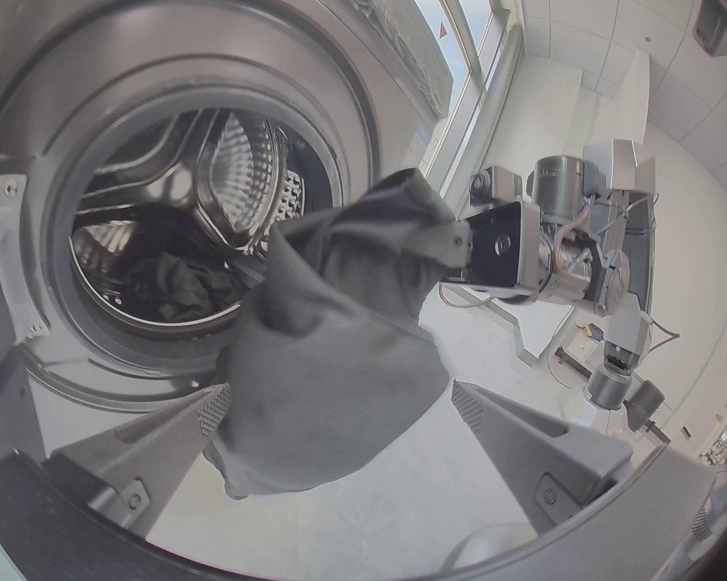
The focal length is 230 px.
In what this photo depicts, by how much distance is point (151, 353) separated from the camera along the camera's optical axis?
0.195 m

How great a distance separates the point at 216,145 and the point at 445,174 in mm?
1971

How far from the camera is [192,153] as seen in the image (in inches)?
11.86

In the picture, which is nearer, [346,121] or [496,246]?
[496,246]

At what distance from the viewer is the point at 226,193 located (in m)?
0.415

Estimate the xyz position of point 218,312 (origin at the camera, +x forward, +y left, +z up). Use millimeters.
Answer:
(320, 221, -37)

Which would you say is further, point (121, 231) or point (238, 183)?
point (238, 183)

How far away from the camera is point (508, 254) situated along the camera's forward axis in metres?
0.115

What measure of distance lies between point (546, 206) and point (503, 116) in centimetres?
257.1

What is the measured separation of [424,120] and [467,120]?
199.4 cm

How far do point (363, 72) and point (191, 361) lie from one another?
38.5 centimetres

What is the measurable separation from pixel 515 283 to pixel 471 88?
2.403 m

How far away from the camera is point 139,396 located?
191 millimetres

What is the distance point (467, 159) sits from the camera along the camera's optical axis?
6.029 ft

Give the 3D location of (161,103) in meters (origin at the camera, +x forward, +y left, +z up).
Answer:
(0.085, 0.125, 0.116)

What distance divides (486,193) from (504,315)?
2.645 m

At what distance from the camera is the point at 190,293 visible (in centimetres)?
27.8

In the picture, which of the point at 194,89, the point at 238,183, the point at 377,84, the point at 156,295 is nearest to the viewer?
the point at 194,89

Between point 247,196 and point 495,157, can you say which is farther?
point 495,157

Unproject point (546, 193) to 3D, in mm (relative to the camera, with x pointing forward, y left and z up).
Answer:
(158, -154, 76)

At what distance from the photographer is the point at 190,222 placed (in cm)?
37.7

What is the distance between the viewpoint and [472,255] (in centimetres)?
14.2

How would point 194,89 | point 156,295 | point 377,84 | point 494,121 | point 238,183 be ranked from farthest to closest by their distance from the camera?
point 494,121
point 238,183
point 156,295
point 377,84
point 194,89
